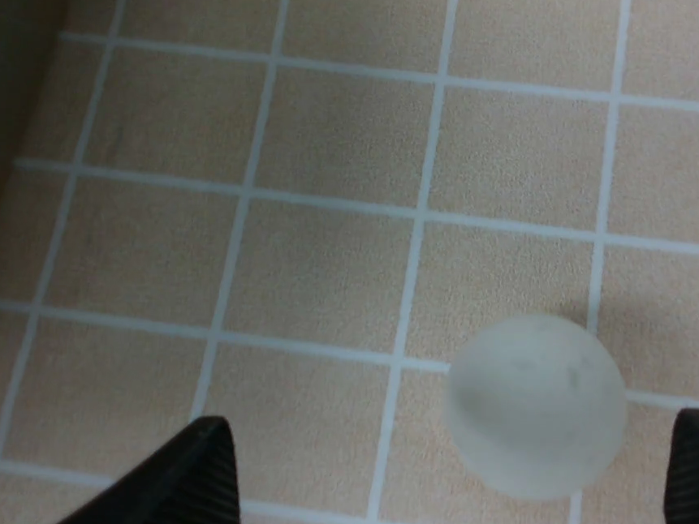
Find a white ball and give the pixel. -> <537, 405>
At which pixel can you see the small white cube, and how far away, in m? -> No small white cube in view
